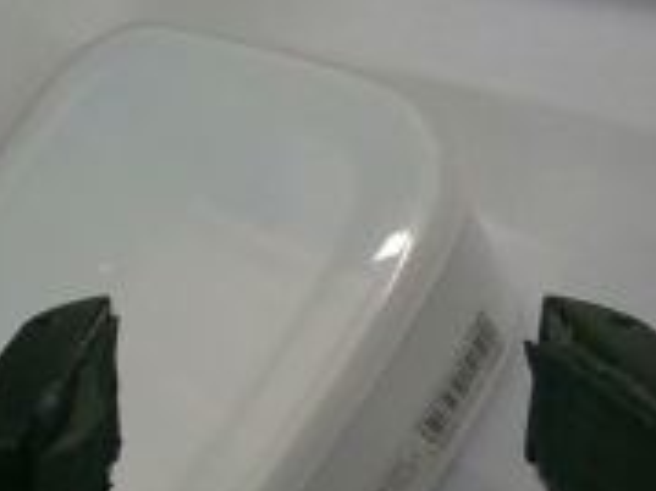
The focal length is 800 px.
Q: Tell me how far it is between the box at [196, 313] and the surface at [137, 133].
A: 0.052 metres
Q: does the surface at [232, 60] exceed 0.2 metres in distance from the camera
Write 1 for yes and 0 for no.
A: 0
